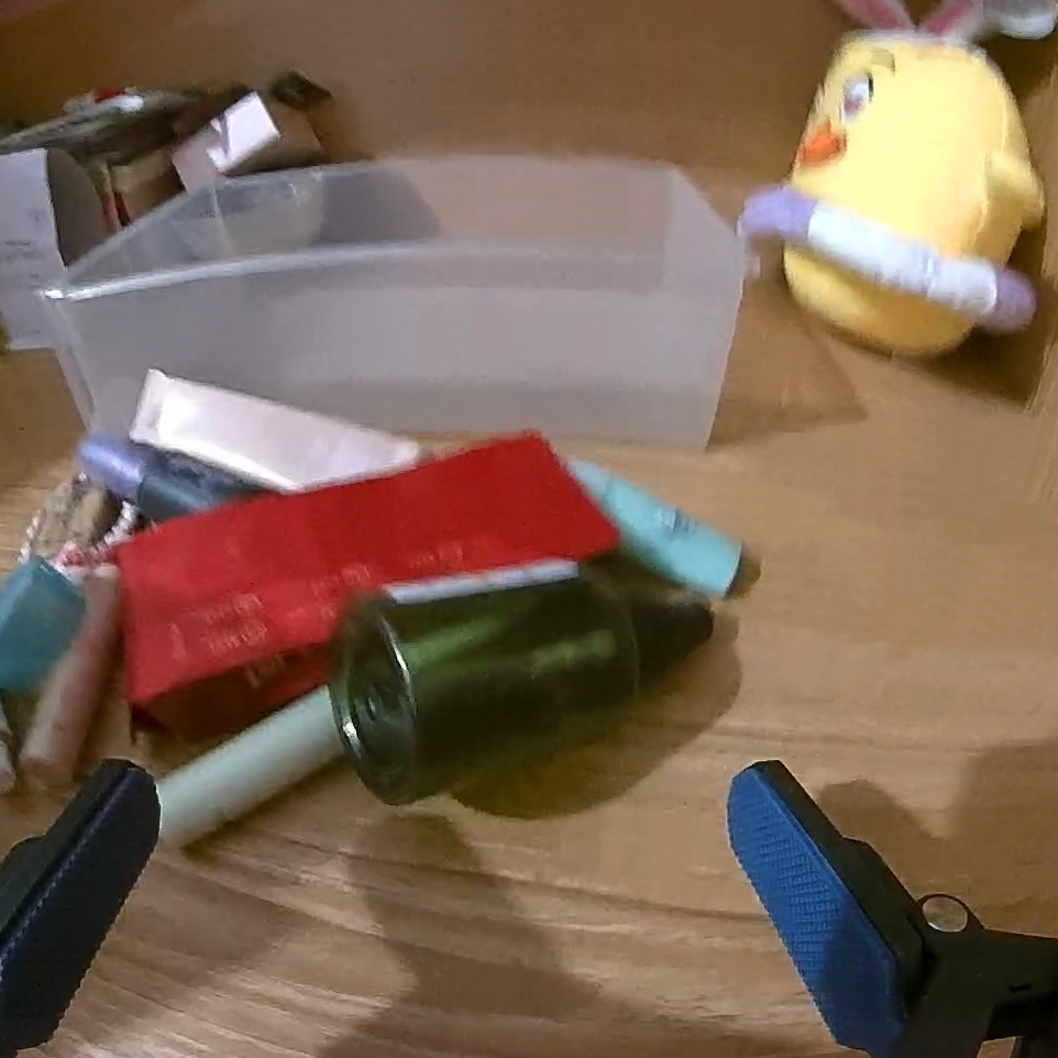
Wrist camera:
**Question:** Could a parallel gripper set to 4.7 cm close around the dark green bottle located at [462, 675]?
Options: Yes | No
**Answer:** Yes

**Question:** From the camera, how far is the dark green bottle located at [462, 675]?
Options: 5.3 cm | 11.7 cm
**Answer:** 11.7 cm

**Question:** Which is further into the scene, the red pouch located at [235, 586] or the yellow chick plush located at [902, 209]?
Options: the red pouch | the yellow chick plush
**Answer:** the yellow chick plush

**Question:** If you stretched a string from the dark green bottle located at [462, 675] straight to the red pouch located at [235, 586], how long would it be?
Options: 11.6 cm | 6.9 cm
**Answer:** 6.9 cm

